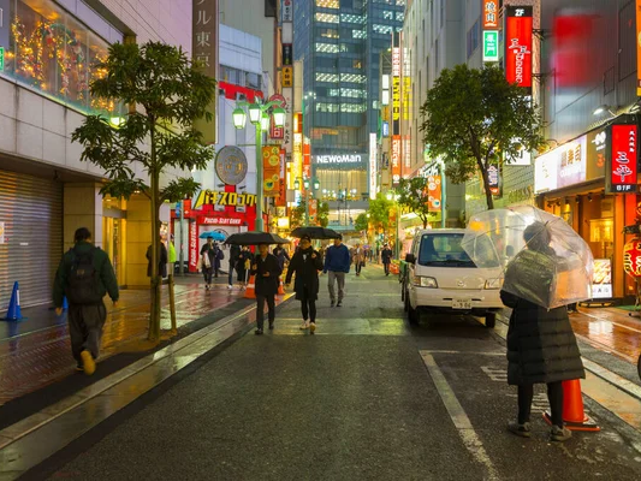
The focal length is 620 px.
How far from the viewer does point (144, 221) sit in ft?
71.1

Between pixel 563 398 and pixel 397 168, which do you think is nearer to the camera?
pixel 563 398

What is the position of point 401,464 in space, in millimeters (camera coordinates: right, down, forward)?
(600, 1672, 4660)

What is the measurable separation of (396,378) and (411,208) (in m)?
34.0

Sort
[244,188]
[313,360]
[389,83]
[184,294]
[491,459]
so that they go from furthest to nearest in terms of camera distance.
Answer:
1. [389,83]
2. [244,188]
3. [184,294]
4. [313,360]
5. [491,459]

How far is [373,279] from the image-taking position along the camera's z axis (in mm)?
31300

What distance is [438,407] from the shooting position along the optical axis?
6.34 m

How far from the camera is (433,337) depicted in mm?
11248

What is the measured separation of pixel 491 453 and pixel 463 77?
1400 cm

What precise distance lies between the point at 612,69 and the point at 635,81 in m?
1.58

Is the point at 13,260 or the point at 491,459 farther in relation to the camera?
the point at 13,260

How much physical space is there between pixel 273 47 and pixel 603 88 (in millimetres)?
49912

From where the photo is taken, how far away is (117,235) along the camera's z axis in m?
21.2

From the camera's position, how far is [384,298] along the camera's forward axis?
758 inches

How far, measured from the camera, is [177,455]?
4.85 meters

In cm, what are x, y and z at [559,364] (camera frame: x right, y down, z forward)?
(195, 101, 510)

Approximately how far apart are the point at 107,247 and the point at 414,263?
11.5m

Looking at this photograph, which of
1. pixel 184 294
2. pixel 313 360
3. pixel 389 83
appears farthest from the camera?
pixel 389 83

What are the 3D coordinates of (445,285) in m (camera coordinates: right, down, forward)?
(2.35, 0.85, 11.75)

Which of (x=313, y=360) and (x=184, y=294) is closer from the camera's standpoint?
(x=313, y=360)

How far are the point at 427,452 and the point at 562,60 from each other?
17453 mm

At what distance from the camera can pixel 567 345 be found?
5.19 m

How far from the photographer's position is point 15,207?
1488cm
